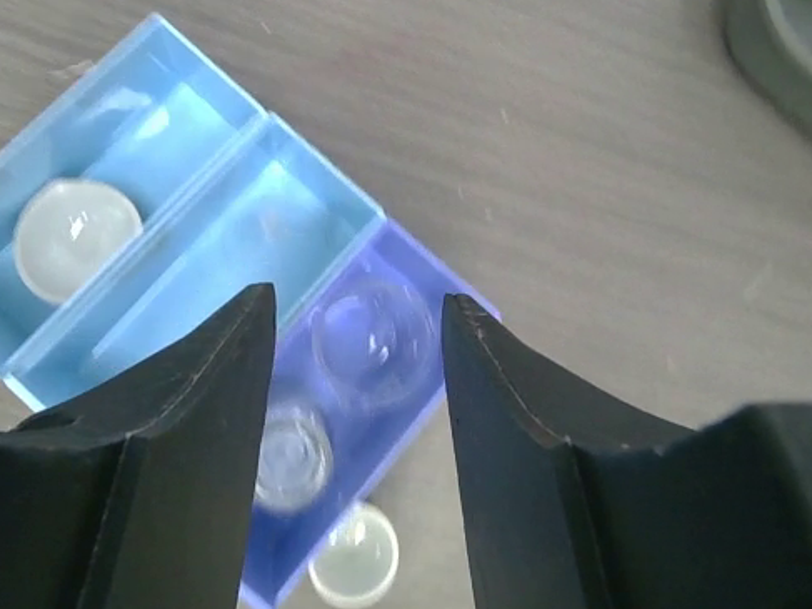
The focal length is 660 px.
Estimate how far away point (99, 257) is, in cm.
33.5
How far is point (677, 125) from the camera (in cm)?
41.8
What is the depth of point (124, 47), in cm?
30.8
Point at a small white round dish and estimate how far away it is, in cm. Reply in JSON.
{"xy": [77, 222], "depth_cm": 33.7}
